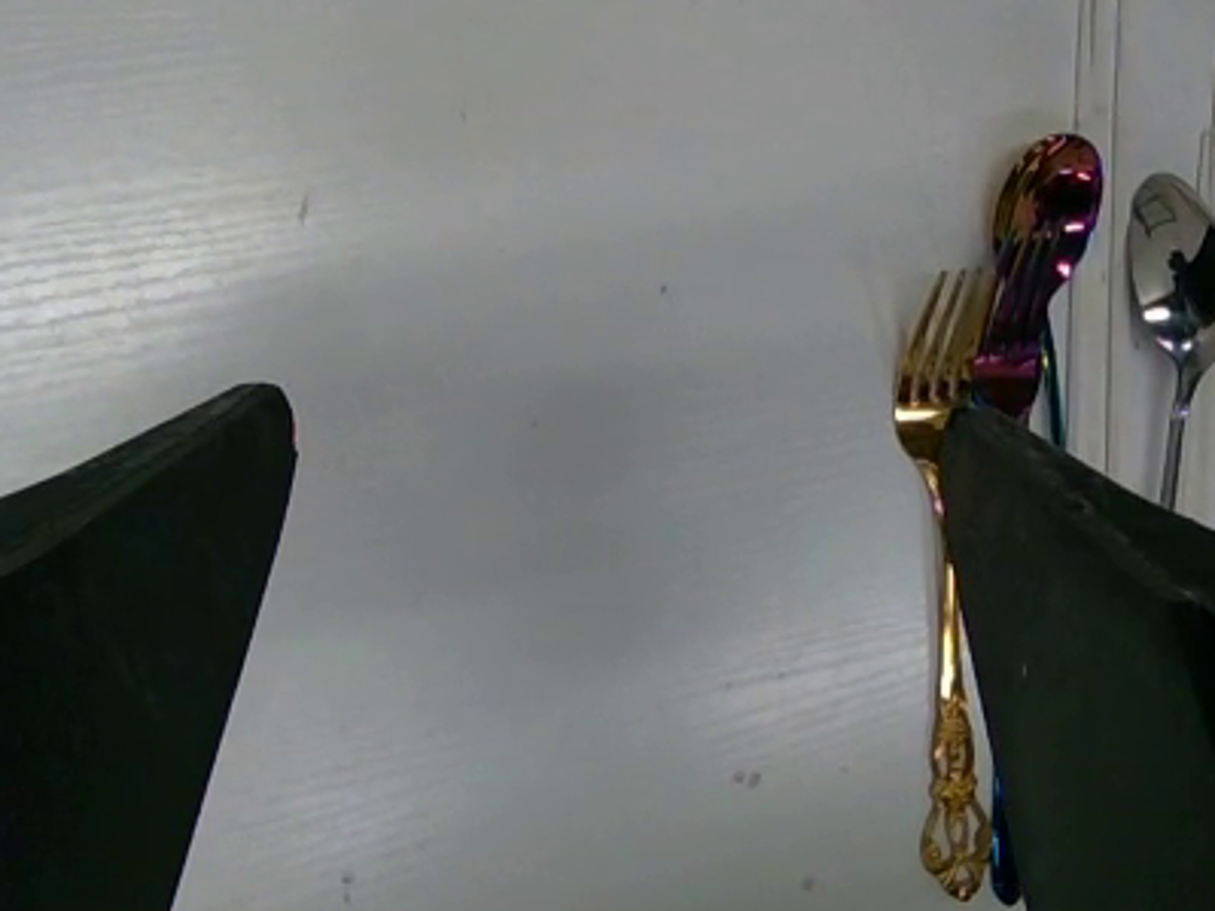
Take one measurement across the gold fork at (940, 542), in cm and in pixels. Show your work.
Actual span ≈ 19.4 cm
Edge pixels: (939, 881), (942, 275)
Apparent span = √((942 - 939)² + (881 - 275)²) = 606 px
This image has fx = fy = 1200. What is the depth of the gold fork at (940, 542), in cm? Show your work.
Distance = focal length · actual span / apparent span = 1200 · 19.4 / 606 = 38.4 cm
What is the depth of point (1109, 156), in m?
0.40
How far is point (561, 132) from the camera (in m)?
0.34
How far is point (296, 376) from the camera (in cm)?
32.1
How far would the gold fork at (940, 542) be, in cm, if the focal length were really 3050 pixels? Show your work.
Distance = focal length · actual span / apparent span = 3050 · 19.4 / 606 = 97.6 cm
